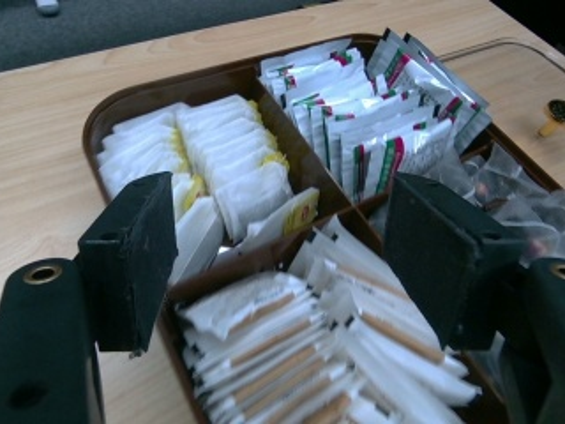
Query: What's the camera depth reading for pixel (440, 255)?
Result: ~8.9 cm
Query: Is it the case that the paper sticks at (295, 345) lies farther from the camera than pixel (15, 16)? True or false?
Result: false
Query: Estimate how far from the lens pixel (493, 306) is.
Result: ~8.1 cm
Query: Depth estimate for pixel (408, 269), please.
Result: ~10.3 cm
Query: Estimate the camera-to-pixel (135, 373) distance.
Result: ~20.4 cm
